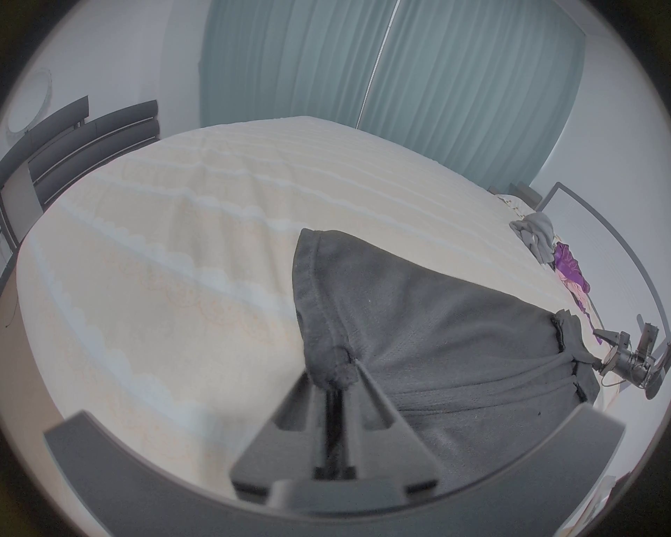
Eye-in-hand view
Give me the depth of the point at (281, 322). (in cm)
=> Looks like 9.9 cm.
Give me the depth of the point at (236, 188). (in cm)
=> Close to 17.4 cm.
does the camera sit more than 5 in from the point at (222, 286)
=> no
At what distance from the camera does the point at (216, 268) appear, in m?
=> I'd estimate 0.108 m.
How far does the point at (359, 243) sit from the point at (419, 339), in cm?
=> Approximately 8.7 cm.
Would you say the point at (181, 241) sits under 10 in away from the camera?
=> yes
